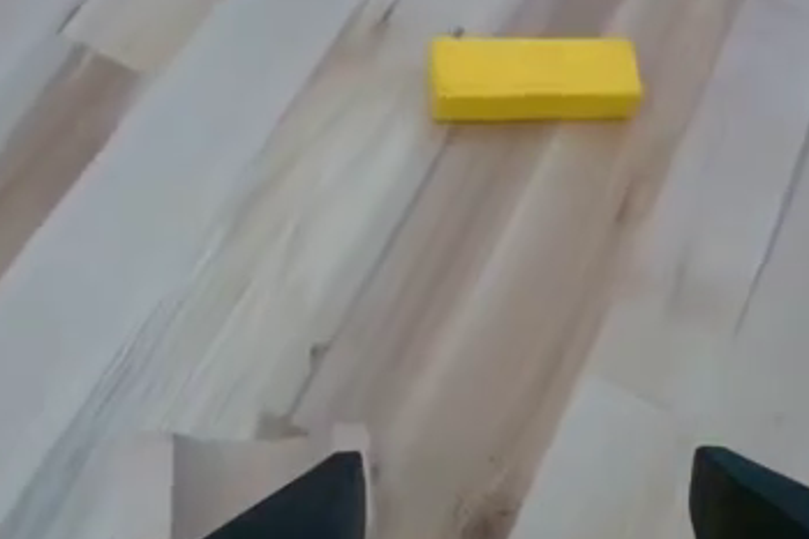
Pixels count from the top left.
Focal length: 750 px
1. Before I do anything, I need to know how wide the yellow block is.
3.0 cm
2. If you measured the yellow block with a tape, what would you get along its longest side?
7.7 cm
